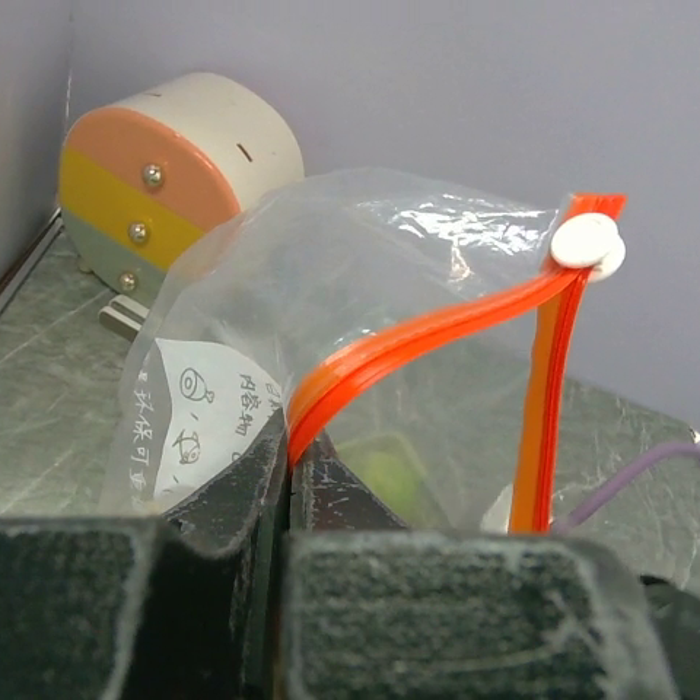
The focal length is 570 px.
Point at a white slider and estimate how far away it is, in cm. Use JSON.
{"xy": [585, 241], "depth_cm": 13.9}
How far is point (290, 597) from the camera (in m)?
0.031
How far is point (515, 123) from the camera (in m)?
0.673
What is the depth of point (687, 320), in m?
0.863
